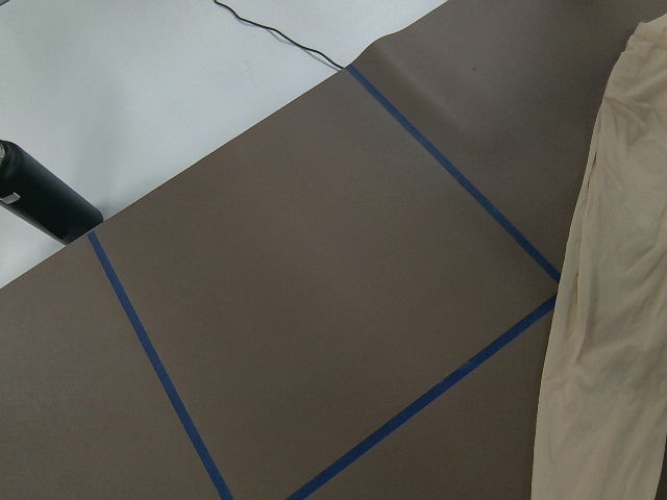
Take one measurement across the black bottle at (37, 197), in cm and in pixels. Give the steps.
Physical size ~ 6.7 cm
Opposite edges: (22, 216), (55, 176)
Size in pixels = sqrt((55 - 22)**2 + (216 - 176)**2) = 52 px
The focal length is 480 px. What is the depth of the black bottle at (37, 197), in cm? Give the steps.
Depth = focal length * physical size / size in pixels = 480 * 6.7 / 52 = 61.8 cm
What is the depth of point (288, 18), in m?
0.852
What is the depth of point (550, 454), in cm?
44.5
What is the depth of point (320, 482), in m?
0.465
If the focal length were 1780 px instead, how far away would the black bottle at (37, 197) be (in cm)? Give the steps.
Depth = focal length * physical size / size in pixels = 1780 * 6.7 / 52 = 229.3 cm
